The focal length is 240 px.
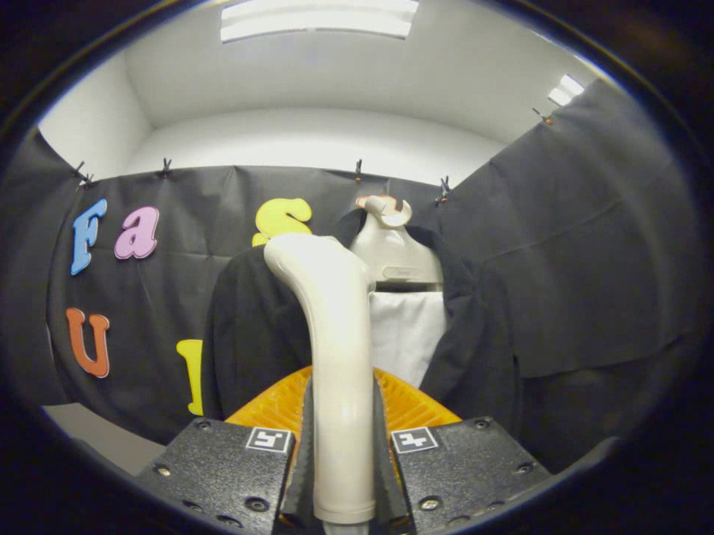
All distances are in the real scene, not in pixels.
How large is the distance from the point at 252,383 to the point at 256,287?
103 millimetres

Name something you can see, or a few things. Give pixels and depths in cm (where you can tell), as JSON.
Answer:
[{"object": "black jacket", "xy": [252, 327], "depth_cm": 19.4}, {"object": "pale hanger stand", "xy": [390, 249]}, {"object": "cream-white garment steamer", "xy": [335, 349]}, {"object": "white shirt", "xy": [407, 334], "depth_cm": 21.6}]

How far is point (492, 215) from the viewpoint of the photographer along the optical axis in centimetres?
63.2

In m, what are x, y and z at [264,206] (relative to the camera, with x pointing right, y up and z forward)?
(-0.297, 0.227, 0.712)

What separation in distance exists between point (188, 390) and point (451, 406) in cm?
69.8

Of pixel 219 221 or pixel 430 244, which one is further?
pixel 219 221

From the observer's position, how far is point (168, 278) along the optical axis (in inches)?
21.64

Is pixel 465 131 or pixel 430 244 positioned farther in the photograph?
pixel 465 131

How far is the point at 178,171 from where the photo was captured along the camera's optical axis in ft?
2.11

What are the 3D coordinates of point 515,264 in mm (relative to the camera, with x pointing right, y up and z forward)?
(422, 12, 537)

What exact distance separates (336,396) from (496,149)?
91.23 inches

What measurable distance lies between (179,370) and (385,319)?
0.66 metres

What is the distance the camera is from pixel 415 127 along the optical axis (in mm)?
1490

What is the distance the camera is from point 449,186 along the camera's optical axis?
1036mm

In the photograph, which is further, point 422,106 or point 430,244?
point 422,106

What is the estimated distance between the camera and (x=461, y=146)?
1.54m

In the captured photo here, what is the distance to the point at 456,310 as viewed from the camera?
0.23 m

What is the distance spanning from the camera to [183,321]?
532mm
